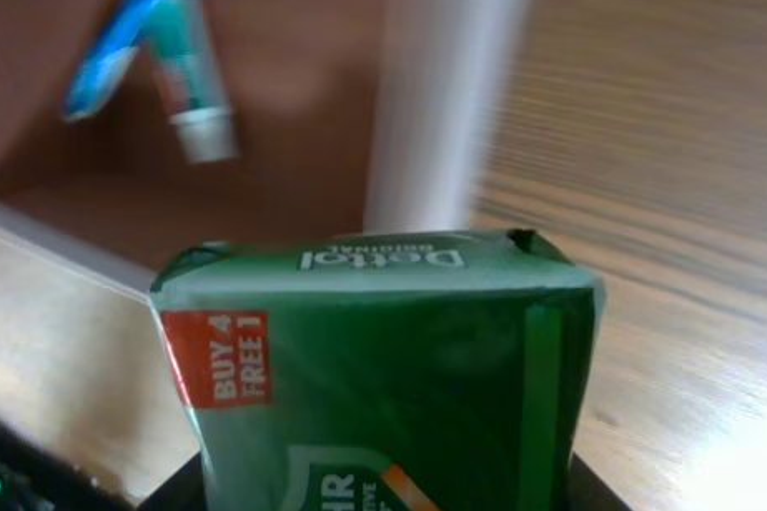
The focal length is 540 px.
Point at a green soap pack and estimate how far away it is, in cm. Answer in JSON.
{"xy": [380, 353], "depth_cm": 6.1}
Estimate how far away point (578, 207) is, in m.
0.203
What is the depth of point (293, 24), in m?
0.223
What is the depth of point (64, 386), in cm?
43.4
